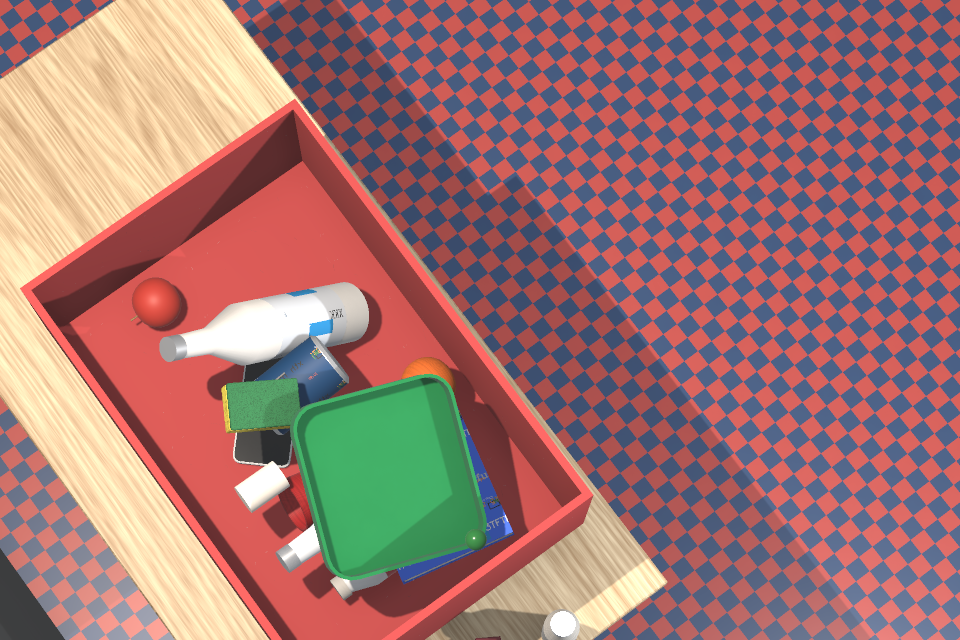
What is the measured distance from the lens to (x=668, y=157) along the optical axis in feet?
14.082

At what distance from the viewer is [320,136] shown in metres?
3.109

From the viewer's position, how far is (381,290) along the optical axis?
329.0 centimetres

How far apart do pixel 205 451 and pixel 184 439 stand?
31 millimetres

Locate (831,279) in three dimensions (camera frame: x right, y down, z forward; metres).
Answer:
(0.578, -0.067, 4.249)

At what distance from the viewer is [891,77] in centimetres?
433.0

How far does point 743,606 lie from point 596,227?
0.666m

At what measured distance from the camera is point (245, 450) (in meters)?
3.232

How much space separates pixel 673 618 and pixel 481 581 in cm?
114.0

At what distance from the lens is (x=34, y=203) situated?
331.3 cm

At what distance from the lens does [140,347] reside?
3269 millimetres

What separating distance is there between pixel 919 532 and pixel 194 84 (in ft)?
4.894

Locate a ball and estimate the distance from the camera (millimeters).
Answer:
(475, 539), 3053 millimeters

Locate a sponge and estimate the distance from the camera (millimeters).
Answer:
(260,405), 3061 millimeters

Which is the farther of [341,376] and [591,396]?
[591,396]

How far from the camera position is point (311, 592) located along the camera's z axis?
10.503ft

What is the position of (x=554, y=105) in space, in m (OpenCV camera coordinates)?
(0.124, -0.358, 4.310)

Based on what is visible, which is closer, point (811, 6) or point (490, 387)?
point (490, 387)
